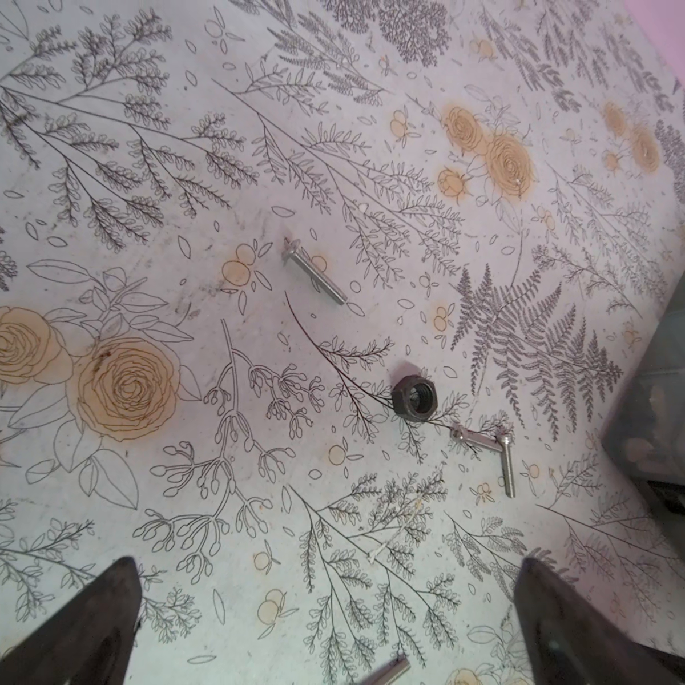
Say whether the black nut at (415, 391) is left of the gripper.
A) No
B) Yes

A) No

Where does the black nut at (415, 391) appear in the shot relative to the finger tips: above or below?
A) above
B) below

A) above

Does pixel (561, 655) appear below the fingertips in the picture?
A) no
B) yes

B) yes

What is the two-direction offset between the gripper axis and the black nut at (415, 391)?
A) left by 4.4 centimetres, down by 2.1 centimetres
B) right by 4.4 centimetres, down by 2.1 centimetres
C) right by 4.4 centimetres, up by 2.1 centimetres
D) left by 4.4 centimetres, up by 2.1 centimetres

B) right by 4.4 centimetres, down by 2.1 centimetres

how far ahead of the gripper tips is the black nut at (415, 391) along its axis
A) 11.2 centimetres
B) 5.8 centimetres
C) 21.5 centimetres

A) 11.2 centimetres

